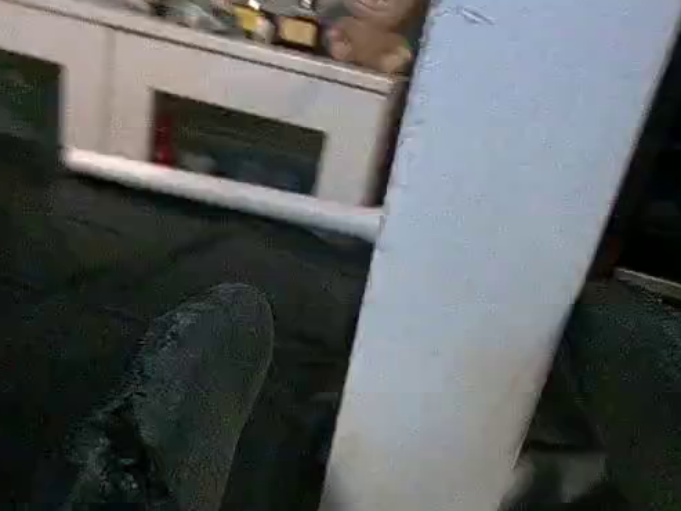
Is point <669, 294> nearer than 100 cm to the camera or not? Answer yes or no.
Yes
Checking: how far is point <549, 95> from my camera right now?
8.1 cm
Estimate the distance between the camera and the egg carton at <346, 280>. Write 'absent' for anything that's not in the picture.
absent
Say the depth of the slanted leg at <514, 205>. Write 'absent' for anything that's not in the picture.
8.6 cm
